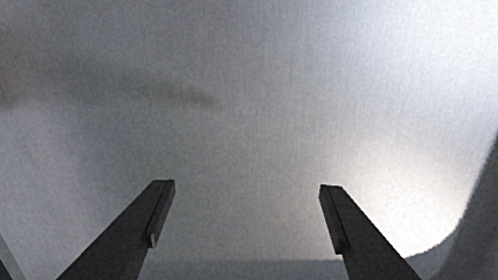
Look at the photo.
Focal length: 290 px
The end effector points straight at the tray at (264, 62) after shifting 0.7 centimeters to the right and 2.8 centimeters up.
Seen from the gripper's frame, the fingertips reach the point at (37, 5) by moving 9.0 centimeters to the left, 5.3 centimeters up and 5.3 centimeters forward.
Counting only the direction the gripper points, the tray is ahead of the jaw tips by 5.5 centimeters.
